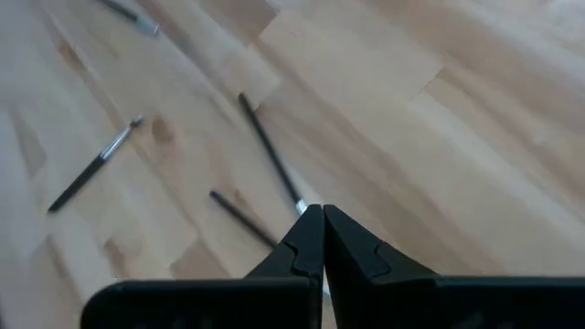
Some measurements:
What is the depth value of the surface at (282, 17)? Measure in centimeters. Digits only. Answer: 25
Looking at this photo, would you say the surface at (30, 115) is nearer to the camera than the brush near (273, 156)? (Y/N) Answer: N
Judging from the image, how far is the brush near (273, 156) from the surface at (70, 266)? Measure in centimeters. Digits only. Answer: 22
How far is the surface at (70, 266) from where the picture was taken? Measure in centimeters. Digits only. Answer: 28
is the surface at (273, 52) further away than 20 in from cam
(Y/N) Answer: N
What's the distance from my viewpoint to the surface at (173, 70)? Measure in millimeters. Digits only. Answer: 281
